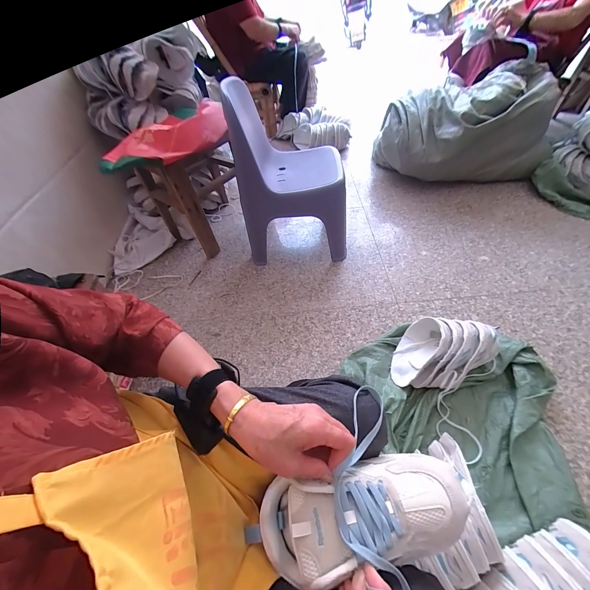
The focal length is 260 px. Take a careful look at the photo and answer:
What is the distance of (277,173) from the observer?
94.2 cm

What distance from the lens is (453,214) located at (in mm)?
1225

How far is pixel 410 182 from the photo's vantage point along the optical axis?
1.400 m

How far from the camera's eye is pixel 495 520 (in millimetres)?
584

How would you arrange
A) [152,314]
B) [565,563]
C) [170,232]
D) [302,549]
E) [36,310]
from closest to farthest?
[36,310], [302,549], [152,314], [565,563], [170,232]

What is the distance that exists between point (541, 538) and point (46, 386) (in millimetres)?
849

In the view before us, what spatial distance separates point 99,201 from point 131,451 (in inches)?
46.98

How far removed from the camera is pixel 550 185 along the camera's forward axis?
4.186ft

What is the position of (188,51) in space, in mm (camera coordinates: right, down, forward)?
(-308, -707, 745)

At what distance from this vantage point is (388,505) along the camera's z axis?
0.939 feet

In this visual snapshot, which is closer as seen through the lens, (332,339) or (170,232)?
(332,339)

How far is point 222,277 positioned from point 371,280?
0.609 meters

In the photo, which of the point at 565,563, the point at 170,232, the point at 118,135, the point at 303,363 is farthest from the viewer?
the point at 170,232

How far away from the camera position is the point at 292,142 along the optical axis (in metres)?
1.657

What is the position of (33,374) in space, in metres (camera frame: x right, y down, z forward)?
(-0.213, 0.065, 0.209)

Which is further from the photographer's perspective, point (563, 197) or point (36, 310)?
point (563, 197)

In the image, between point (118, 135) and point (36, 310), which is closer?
point (36, 310)

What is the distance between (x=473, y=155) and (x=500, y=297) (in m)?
0.728

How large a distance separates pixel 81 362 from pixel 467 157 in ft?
5.174

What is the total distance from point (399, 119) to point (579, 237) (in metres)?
0.948

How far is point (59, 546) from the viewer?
6.69 inches

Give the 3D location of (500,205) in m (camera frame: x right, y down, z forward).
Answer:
(1.003, -0.435, 1.251)

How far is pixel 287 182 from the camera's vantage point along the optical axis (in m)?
0.961
